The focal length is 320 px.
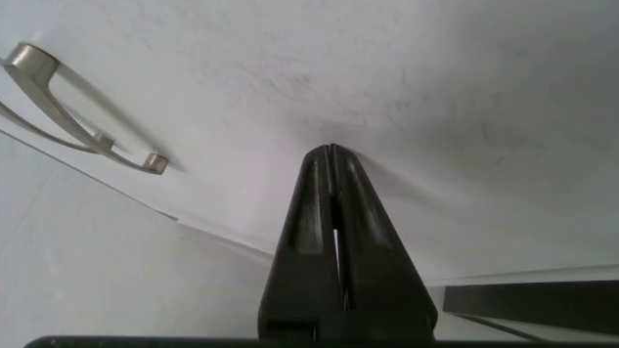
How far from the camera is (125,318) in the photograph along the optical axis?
34.65 inches

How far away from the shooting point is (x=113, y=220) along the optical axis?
38.00 inches

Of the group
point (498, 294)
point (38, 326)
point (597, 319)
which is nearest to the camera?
point (597, 319)

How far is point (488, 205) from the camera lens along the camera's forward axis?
0.146m

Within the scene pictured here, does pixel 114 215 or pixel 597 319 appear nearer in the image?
pixel 597 319

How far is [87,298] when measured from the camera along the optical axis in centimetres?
89.8

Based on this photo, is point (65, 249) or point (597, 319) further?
point (65, 249)

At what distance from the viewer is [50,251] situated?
37.00 inches

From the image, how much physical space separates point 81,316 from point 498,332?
111.4 centimetres

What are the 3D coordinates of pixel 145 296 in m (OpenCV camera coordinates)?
(-0.458, 0.342, 0.897)

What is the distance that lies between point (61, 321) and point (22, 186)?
1.458ft

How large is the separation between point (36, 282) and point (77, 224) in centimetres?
18.5

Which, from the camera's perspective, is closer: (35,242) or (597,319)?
(597,319)

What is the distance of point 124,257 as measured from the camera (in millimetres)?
931

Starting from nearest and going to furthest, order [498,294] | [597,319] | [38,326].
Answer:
[597,319], [498,294], [38,326]

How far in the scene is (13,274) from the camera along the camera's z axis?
923 mm

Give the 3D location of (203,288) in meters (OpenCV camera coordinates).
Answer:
(-0.295, 0.322, 0.903)

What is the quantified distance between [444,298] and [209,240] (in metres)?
0.662

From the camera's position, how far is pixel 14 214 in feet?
3.208

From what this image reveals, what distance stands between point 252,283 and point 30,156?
0.834 m

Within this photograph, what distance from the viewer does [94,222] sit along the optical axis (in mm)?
964

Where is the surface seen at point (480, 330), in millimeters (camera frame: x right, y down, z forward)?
(449, 411, 845)
